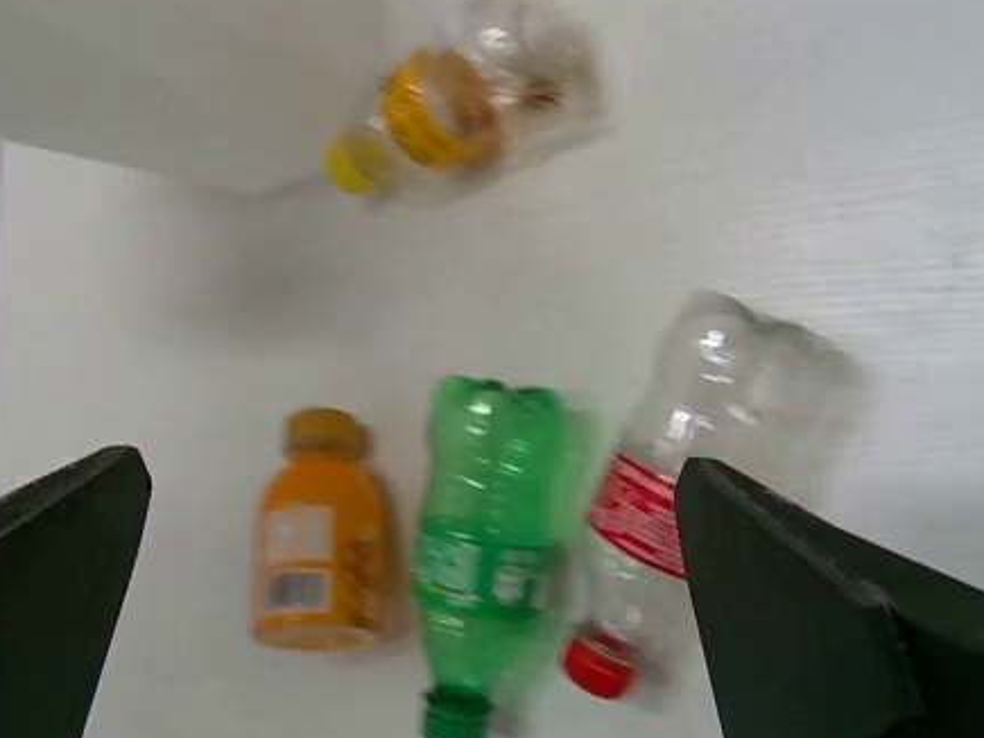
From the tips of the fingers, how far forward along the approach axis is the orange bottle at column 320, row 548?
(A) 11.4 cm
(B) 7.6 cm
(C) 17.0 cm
A
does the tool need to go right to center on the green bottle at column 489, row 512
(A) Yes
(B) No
A
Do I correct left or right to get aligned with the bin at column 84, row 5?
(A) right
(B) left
B
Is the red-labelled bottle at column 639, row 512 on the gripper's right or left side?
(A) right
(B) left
A
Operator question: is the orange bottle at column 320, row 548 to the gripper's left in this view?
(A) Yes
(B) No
A
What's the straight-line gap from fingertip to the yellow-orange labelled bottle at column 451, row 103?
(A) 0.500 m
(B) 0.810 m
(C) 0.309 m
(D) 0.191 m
C
